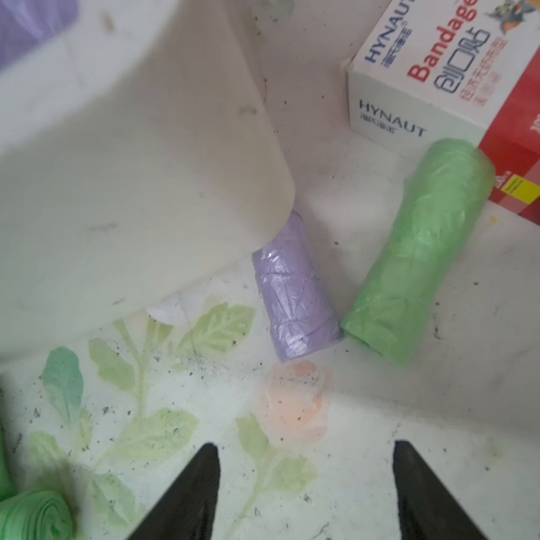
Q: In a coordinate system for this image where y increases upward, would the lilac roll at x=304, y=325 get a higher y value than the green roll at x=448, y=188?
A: no
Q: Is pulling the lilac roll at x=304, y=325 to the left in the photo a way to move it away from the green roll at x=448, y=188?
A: yes
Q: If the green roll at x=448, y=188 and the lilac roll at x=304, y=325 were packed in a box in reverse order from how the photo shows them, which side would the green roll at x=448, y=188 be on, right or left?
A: left
